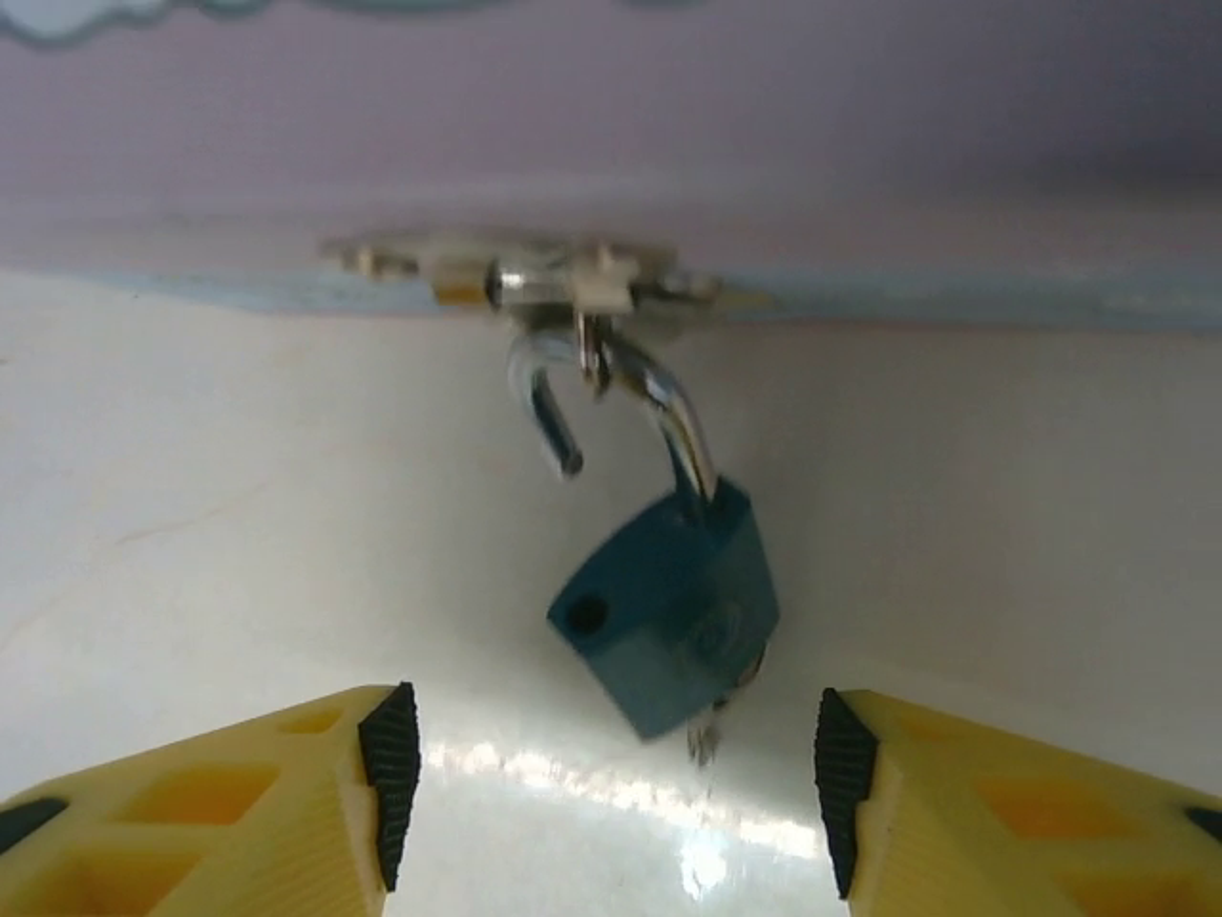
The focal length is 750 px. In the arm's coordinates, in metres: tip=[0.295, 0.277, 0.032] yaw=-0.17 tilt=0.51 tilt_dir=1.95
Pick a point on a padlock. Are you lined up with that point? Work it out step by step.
Padlock: pixel (669, 612)
Where the gripper would land: (618, 726)
Error right in the picture ≈ 0.009 m
Error up in the picture ≈ 0.018 m
Picture right, in the arm's axes = (cos(yaw), sin(yaw)) = (cos(-0.17), sin(-0.17)) = (0.986, -0.169)
Picture up, in the arm's axes = (-sin(yaw), cos(yaw)) = (0.169, 0.986)
Move = error right * picture right + error up * picture up = 0.009 * (0.986, -0.169) + 0.018 * (0.169, 0.986) = (0.012, 0.016) m
Target = tip + move = (0.295, 0.277) + (0.012, 0.016) = (0.307, 0.293) m
Length of the move = sqrt(0.012^2 + 0.016^2) = 0.02000 m
Lined up (within 0.02 m)? 0.02000 >= 0.02, so no
